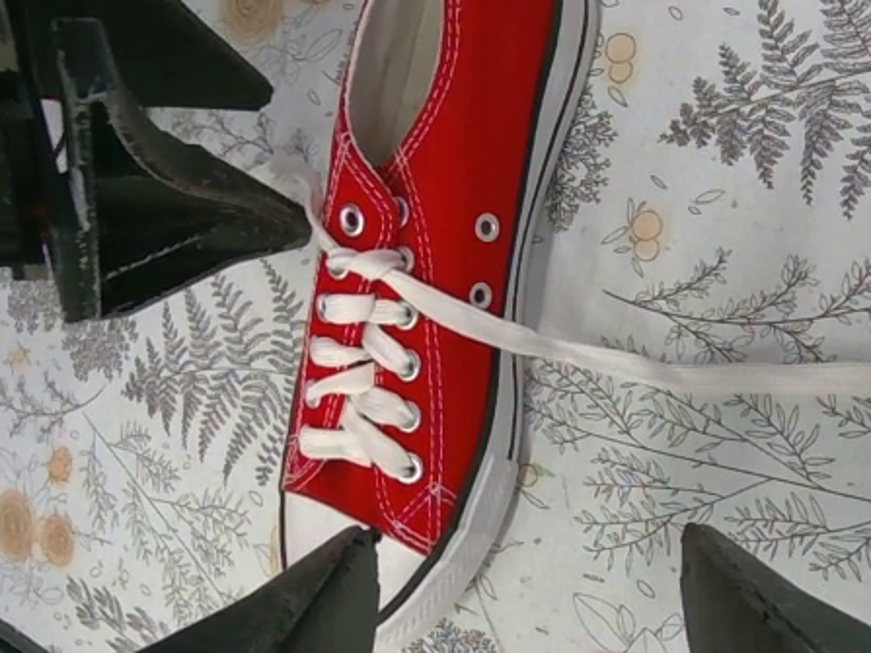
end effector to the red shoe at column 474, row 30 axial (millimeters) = 163
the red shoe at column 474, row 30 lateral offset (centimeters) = left 1.6
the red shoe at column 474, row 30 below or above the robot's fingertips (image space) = above
